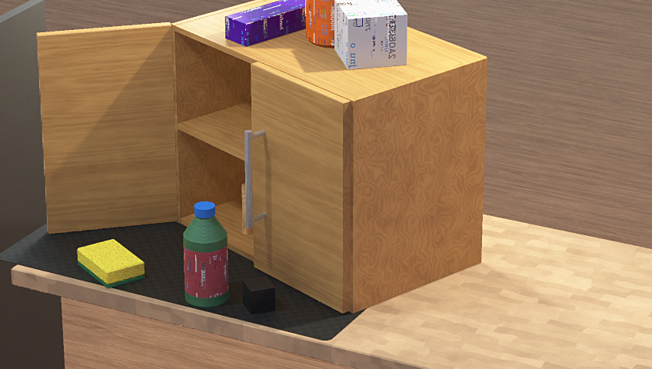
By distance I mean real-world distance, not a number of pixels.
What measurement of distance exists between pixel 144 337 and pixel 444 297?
1.51 meters

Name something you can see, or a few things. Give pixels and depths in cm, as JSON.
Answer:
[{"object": "bottle", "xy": [205, 258], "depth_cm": 324.7}, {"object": "box", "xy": [266, 21], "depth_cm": 333.6}]

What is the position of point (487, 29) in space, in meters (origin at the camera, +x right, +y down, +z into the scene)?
(0.458, -0.441, 6.424)

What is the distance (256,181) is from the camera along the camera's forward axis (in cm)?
333.0

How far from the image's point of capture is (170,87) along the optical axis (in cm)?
345.3

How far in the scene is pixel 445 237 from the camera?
3341 millimetres

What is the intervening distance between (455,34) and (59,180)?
304.3 centimetres

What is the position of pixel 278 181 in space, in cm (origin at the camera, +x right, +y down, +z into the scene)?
(-6.9, -0.4, 328.7)

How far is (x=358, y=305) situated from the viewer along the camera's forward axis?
10.703ft

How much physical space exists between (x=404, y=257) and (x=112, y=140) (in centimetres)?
50.4

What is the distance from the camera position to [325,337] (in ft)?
10.47

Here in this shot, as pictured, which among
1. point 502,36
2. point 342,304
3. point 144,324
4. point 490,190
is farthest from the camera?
point 502,36

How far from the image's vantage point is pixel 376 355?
3.15m

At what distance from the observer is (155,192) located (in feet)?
11.54

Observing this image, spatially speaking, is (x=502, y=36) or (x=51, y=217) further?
(x=502, y=36)

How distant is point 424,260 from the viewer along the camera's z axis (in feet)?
10.92

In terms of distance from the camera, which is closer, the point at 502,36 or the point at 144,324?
the point at 144,324

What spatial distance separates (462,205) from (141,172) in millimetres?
515
